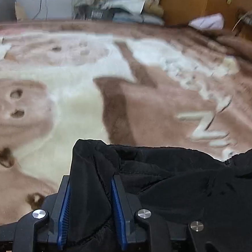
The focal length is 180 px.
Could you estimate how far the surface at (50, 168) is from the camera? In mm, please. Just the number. 268
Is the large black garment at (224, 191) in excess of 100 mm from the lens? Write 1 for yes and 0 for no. 1
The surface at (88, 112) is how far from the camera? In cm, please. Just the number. 37.3
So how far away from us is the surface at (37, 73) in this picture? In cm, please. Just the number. 44.3
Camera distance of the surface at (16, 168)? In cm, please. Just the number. 24.7
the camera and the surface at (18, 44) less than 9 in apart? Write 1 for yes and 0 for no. 0
